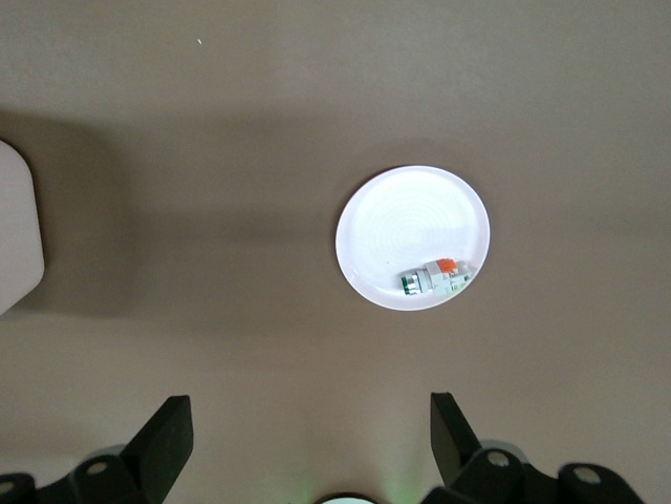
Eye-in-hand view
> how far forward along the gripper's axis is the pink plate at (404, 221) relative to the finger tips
Still 0.340 m.
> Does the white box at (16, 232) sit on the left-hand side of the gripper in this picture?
Yes
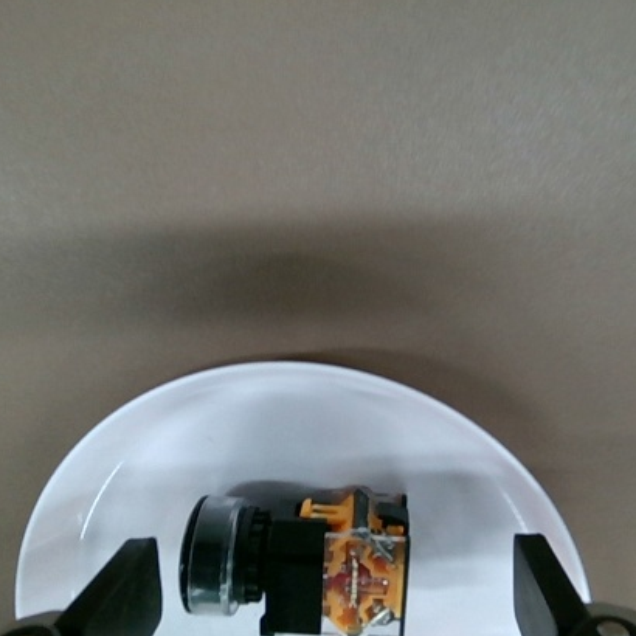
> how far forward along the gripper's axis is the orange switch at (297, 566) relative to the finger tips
Still 0.013 m.
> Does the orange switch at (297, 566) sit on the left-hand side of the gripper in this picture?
Yes
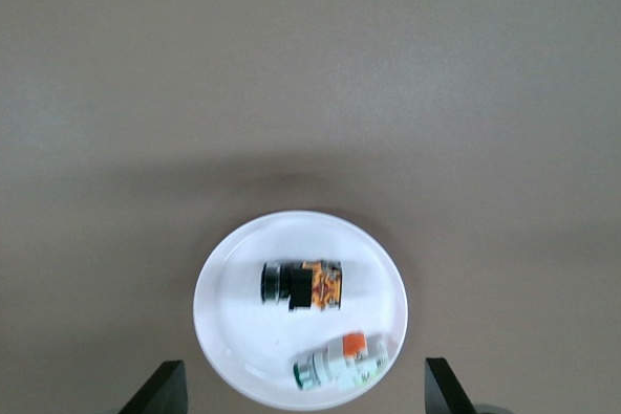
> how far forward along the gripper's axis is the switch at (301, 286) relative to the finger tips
Still 0.170 m.
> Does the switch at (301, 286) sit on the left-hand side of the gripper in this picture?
Yes
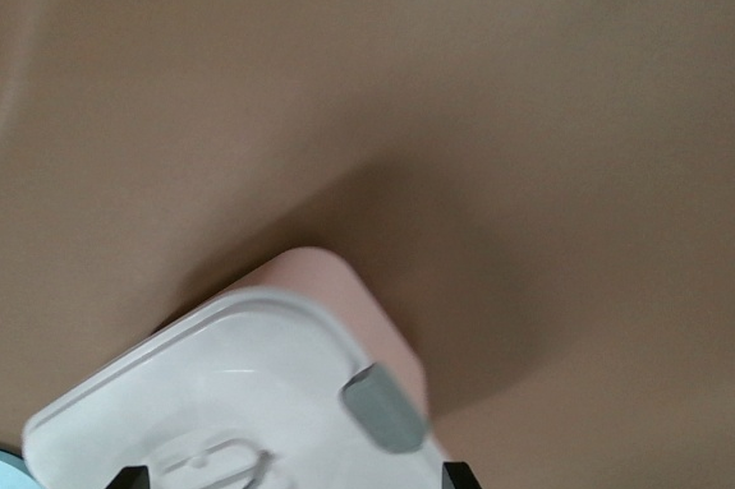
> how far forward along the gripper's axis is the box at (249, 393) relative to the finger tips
Still 0.168 m.
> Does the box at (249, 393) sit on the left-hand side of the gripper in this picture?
Yes
